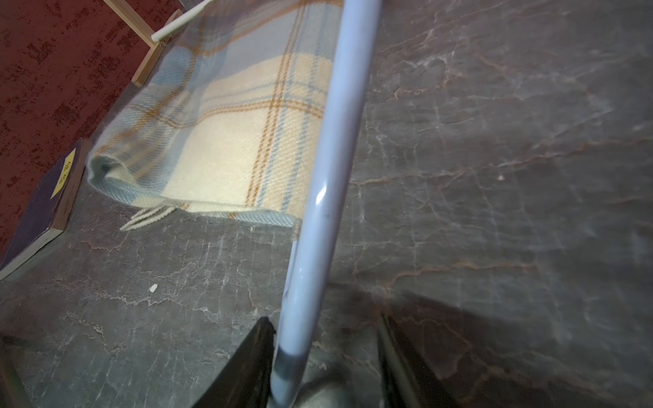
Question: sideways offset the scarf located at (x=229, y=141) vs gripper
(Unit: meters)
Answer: left by 0.071m

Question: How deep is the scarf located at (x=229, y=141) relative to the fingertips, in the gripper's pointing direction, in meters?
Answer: 0.110m

